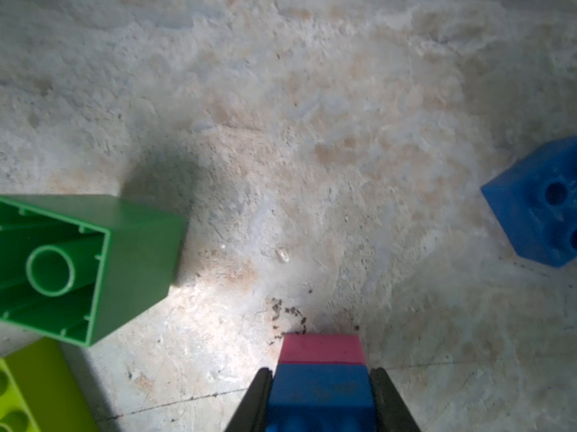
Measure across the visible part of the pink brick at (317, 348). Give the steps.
Actual size: about 3.0 cm
Endpoints: (282, 348), (363, 349)
Size in pixels = sqrt((363 - 282)^2 + (349 - 348)^2) = 81 px
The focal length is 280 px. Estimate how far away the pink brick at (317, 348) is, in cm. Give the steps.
Depth = focal length * actual size / size in pixels = 280 * 3.0 / 81 = 10.4 cm
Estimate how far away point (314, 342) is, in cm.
10.6
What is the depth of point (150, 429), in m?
0.120
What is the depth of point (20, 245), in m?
0.080
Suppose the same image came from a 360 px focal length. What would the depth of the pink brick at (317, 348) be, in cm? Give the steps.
Depth = focal length * actual size / size in pixels = 360 * 3.0 / 81 = 13.3 cm
